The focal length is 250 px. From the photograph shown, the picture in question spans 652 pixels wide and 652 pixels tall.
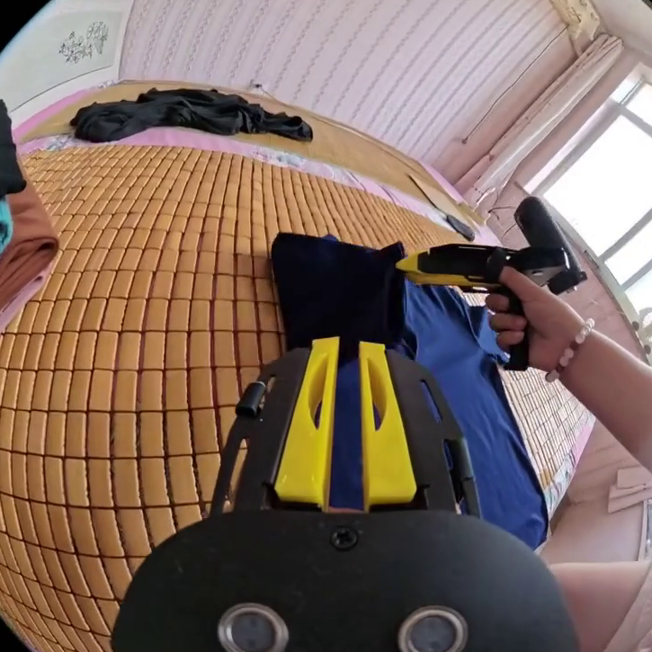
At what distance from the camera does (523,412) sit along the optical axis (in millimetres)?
493

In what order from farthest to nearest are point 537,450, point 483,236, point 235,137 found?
point 483,236
point 235,137
point 537,450

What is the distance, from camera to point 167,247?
0.349m

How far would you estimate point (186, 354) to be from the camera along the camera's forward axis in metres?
0.278

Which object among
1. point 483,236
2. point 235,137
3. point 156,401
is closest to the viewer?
point 156,401

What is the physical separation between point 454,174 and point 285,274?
250.0cm

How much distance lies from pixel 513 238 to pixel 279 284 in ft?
7.729

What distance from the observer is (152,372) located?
0.248 m

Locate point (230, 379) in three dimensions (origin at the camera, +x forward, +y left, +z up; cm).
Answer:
(28.3, 11.2, -6.0)

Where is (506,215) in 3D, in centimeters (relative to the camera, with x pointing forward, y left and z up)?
(182.9, -161.3, 104.3)

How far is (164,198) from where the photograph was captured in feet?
1.328

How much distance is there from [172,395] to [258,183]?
1.724ft

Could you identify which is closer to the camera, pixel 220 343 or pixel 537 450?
pixel 220 343

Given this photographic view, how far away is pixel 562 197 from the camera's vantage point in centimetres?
147.0

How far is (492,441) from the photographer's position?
0.404m

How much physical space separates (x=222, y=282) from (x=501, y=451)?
23.48 inches

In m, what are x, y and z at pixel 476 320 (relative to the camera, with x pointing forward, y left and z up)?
(0.606, -0.400, 0.018)

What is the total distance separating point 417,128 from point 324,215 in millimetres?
1864

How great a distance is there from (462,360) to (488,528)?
52.5 cm

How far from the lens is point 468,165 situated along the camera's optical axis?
192.7 centimetres

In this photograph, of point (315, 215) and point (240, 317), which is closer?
point (240, 317)

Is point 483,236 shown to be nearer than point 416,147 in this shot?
Yes

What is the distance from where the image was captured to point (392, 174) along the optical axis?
1.131 m
